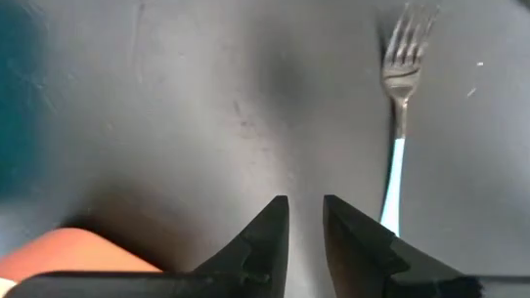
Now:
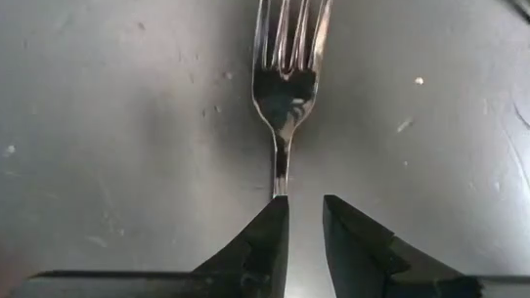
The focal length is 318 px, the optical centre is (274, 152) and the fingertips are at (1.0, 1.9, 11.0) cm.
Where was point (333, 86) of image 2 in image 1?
[429, 68]
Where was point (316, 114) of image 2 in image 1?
[419, 86]
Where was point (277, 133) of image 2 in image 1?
[397, 102]
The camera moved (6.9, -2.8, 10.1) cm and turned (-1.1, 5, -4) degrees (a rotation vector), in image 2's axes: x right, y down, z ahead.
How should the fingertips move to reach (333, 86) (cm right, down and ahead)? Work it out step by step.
In image 1: (429, 68)
Lens distortion: small
With the camera's turn undone = (429, 68) rotated by (1.1, -5, 4) degrees = (402, 75)
Disparity in x = 402 - 333 = 69 px
Pixels from centre = 402 - 274 = 128 px
Depth = (focal length * move right - pixels from centre * move ahead) / disparity = (318 * 6.9 - 128 * 10.1) / 69 = (2194.2 - 1292.8) / 69 = 901.4 / 69 = 13.1 cm
Right of the camera = (x - centre x) * depth / focal length = (333 - 274) * 13.1 / 318 = 2.4 cm
Down from the camera = (y - centre y) * depth / focal length = (86 - 152) * 13.1 / 318 = -2.7 cm
From the fingertips = (right, down, depth) - fingertips = (2.4, -2.7, 13.1) - (1.0, 1.9, 11.0) = (1.4, -4.6, 2.1) cm
Between the fingers? no
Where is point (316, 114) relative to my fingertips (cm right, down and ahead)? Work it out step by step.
In image 1: (419, 86)
Lens distortion: small
With the camera's turn undone = (419, 86) rotated by (1.1, -5, 4) degrees = (391, 91)
Disparity in x = 391 - 316 = 75 px
Pixels from centre = 391 - 274 = 117 px
Depth = (focal length * move right - pixels from centre * move ahead) / disparity = (318 * 6.9 - 117 * 10.1) / 75 = (2194.2 - 1181.7) / 75 = 1012.5 / 75 = 13.5 cm
Right of the camera = (x - centre x) * depth / focal length = (316 - 274) * 13.5 / 318 = 1.8 cm
Down from the camera = (y - centre y) * depth / focal length = (114 - 152) * 13.5 / 318 = -1.6 cm
From the fingertips = (right, down, depth) - fingertips = (1.8, -1.6, 13.5) - (1.0, 1.9, 11.0) = (0.8, -3.5, 2.5) cm
Between the fingers? no
